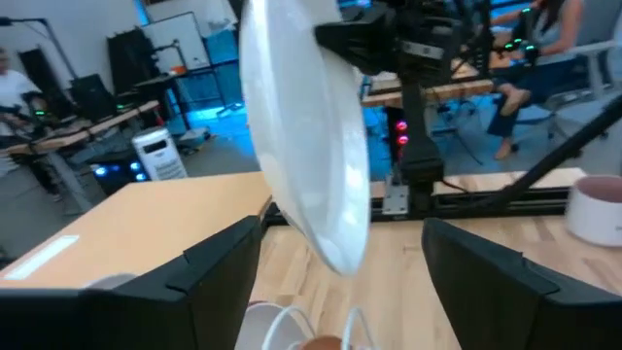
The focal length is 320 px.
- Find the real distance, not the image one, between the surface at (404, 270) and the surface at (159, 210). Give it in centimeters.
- 81.3 centimeters.
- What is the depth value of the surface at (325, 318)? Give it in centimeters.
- 51.3 centimeters.
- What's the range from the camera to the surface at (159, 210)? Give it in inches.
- 40.4 inches.
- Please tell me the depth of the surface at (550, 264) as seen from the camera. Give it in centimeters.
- 50.9 centimeters.
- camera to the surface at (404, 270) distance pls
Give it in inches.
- 22.2 inches.
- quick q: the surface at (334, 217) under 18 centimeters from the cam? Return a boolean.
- False
